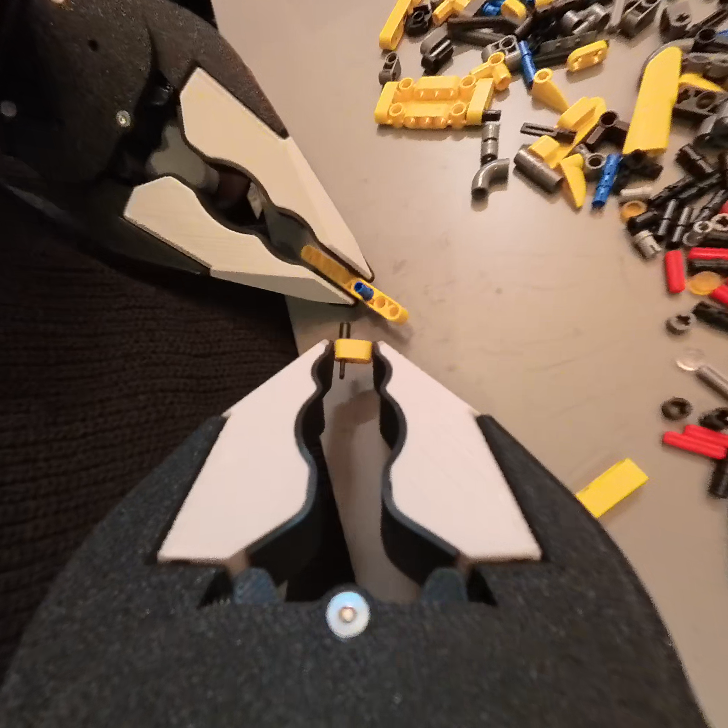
What's the camera depth reading for the point at x=195, y=598 (centimeters)? A rough figure will do. Say it as you would aloud.
=> six centimetres
From where this photo was taken, how far away is the point at x=509, y=268 (centimeters)? A rough figure will do. Say it as you would aloud.
=> sixteen centimetres
is the point at x=23, y=397 behind the point at x=370, y=447 depth-wise
=> no
Give the depth of the point at x=503, y=343 relative to the camera. I need it in centimeters. A rough figure will do. Say it as you would aloud.
=> sixteen centimetres
The point at x=23, y=397 from the point at x=503, y=343, distance (centimeters)? A rough figure will do. Say it as you would aloud.
=> seventeen centimetres
